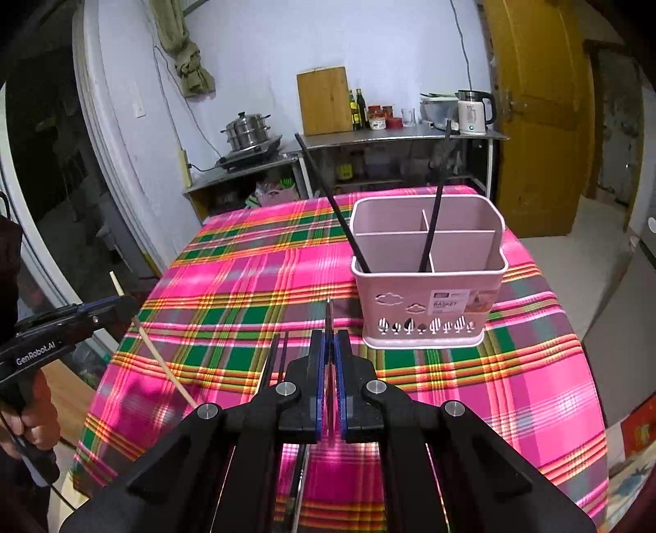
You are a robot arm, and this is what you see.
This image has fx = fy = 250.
Question: Do you think point (145, 224) or point (478, 333) is closer to the camera?
Answer: point (478, 333)

Question: Depth check: is point (263, 265) in front of point (388, 112) from the camera's point of view?
Answer: yep

Question: Depth check: is point (180, 331) in front of point (313, 482) from the camera's point of view?
Answer: nope

Question: Point (415, 184) — depth?
Answer: 53 inches

Question: Calculate the distance from point (263, 265) to point (313, 482).
Answer: 14 inches

